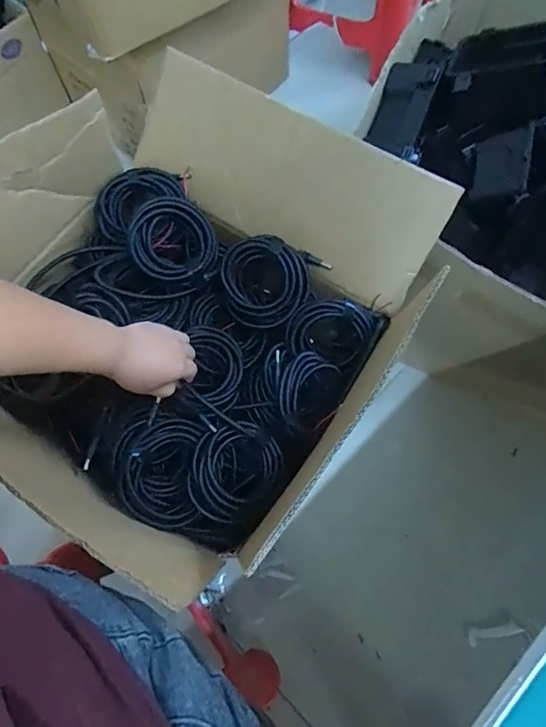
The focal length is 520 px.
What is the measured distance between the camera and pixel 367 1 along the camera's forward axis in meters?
1.398

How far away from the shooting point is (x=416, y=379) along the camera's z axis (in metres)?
1.037

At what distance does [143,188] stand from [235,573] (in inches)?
26.61

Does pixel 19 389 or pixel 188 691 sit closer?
pixel 188 691

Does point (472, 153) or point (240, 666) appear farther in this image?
point (240, 666)

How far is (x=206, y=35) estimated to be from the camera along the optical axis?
1060mm

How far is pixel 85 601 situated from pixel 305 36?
4.334 feet

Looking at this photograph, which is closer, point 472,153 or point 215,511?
point 215,511

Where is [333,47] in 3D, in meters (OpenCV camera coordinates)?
(0.144, -0.759, 1.242)

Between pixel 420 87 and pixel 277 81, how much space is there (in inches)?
29.18

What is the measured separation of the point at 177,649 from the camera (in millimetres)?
408

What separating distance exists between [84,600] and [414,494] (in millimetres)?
737

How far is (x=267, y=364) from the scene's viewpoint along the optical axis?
2.236 feet

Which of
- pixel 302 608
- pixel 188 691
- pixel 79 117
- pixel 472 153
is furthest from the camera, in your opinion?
pixel 302 608

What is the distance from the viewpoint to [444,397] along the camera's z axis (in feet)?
3.332

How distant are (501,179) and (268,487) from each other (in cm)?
47.9

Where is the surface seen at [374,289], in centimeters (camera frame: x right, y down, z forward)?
(13.4, -9.8, 68.7)

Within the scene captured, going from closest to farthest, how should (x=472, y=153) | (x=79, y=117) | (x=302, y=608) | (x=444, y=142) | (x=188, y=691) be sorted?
(x=188, y=691) < (x=79, y=117) < (x=472, y=153) < (x=444, y=142) < (x=302, y=608)

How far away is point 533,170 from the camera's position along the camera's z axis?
2.025ft

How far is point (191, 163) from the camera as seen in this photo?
72.7cm

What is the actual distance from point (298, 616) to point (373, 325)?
56.3 cm

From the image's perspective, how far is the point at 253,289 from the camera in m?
0.774

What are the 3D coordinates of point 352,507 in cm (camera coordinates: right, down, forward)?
(15.4, 27.8, 100.0)
